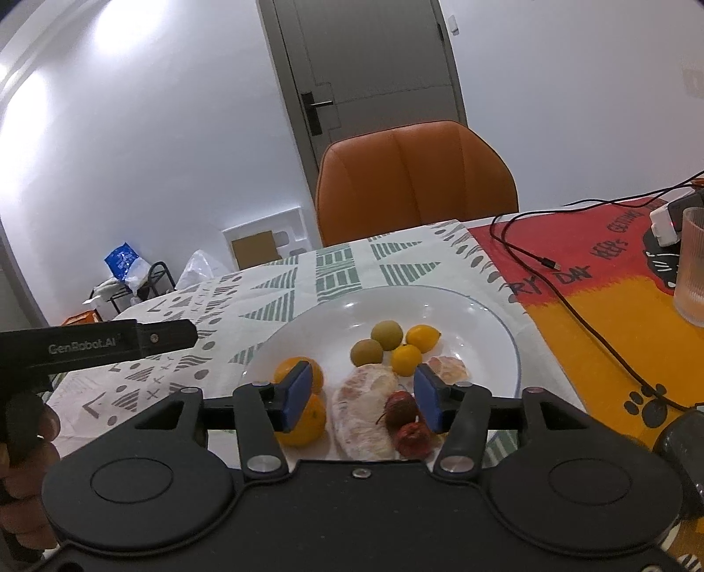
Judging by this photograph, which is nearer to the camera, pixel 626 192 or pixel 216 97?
pixel 626 192

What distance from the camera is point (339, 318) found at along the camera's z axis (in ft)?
0.987

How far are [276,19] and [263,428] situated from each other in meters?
1.817

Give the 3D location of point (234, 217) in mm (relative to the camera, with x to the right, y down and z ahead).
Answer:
(-692, -396, 1661)

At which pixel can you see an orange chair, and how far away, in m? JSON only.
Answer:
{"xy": [416, 185], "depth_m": 0.752}

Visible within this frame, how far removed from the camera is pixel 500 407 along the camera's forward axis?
0.082 m

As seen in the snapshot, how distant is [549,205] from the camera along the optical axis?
101.0 cm

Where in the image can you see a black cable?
(548, 262)

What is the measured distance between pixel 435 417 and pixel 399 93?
1.680 meters

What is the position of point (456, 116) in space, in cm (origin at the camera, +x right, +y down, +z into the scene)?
(48.6, -89.4, 147.8)

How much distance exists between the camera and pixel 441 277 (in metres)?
0.369

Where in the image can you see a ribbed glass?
(691, 269)

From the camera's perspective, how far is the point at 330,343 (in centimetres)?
29.1

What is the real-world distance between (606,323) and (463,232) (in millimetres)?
235

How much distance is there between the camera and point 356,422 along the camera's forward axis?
204 mm

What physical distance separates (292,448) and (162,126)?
1.854 metres

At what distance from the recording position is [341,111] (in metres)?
1.449

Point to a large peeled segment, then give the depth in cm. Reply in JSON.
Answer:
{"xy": [365, 414], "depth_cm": 21.0}

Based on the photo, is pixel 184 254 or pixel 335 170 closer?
pixel 335 170

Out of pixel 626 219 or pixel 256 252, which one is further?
pixel 256 252

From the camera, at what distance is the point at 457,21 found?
1.089 meters
